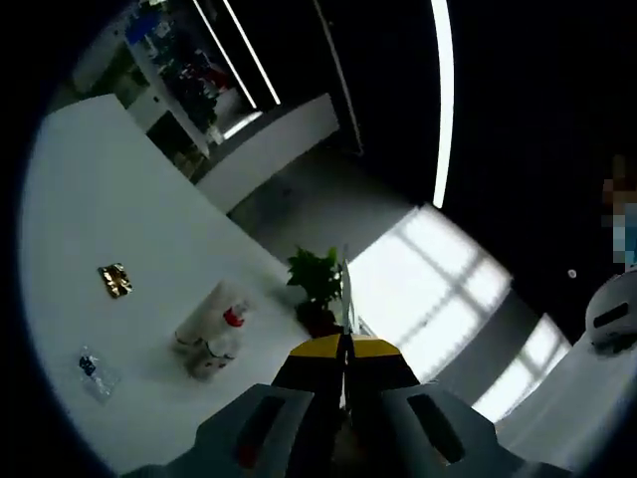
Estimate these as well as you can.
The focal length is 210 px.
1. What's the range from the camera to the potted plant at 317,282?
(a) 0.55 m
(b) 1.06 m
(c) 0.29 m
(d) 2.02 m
b
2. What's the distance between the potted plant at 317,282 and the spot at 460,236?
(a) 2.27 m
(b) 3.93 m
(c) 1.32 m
a
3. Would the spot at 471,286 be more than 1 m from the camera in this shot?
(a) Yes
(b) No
a
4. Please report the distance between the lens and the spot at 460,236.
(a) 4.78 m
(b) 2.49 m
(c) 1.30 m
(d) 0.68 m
b
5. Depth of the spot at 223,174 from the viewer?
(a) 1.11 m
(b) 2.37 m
b
